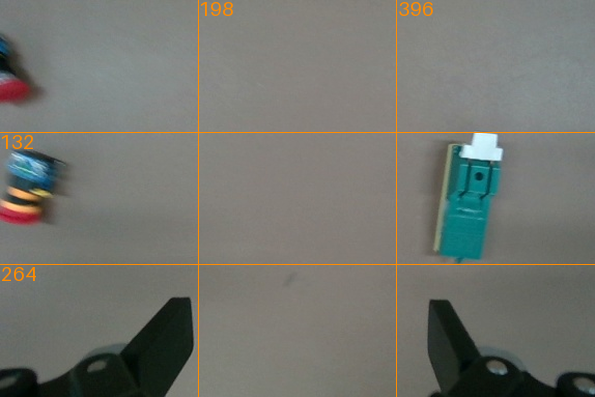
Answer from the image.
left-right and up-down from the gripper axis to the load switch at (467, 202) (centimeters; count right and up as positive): [+14.7, +0.7]
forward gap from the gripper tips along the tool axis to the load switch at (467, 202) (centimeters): 25.2
